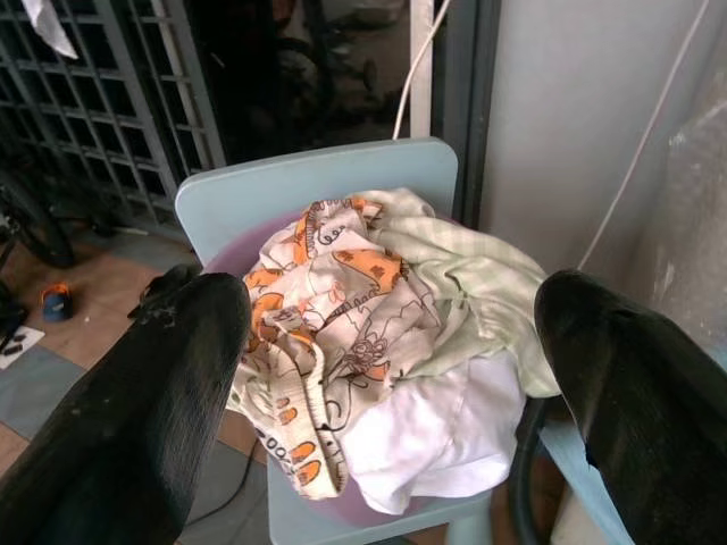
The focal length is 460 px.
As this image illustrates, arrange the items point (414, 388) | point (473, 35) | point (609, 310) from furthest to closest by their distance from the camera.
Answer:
point (473, 35) > point (414, 388) > point (609, 310)

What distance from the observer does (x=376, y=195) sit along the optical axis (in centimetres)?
52.9

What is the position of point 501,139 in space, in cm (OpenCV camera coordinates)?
(26.6, -26.1, 91.7)

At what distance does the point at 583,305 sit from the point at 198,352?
6.8 centimetres

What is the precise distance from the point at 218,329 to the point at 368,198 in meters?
0.45

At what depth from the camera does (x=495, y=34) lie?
2.626ft

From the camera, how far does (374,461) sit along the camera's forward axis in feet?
1.11

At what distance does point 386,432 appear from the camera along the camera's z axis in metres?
0.34

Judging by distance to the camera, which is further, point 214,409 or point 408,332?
point 408,332

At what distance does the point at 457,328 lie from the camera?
0.40 m

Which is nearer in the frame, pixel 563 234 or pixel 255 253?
pixel 255 253

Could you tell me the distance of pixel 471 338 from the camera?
15.23 inches

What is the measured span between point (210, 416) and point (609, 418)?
68 mm

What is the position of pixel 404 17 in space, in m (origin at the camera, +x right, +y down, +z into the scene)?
(0.080, -0.547, 0.993)

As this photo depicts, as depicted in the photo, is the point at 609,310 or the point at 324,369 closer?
the point at 609,310

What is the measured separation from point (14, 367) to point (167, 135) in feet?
2.39

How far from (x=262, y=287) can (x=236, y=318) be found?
390 mm

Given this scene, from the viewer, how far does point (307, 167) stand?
0.59 m

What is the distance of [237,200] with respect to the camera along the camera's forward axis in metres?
0.59

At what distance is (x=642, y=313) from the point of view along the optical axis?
0.246 ft

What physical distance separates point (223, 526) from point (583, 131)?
39.37 inches

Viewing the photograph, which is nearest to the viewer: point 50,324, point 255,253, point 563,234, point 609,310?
point 609,310

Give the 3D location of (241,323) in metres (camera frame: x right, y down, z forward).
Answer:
(-0.027, 0.011, 0.100)
